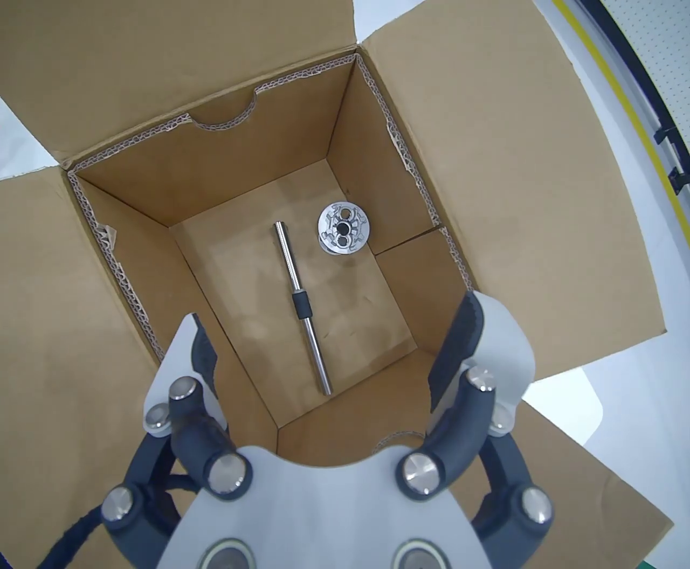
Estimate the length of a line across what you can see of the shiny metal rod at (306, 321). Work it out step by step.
Real size ≈ 22.8 cm
Opposite edges: (278, 221), (328, 395)
Size in pixels = √((328 - 278)² + (395 - 221)²) = 181 px
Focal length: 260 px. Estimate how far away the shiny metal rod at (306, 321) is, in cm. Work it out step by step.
Distance from the camera = focal length × real size / size in pixels = 260 × 22.8 / 181 = 32.8 cm
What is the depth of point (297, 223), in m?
0.34
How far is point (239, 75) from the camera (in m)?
0.17
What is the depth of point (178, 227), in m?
0.31
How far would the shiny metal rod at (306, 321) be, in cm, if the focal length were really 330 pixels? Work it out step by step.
Distance from the camera = focal length × real size / size in pixels = 330 × 22.8 / 181 = 41.6 cm
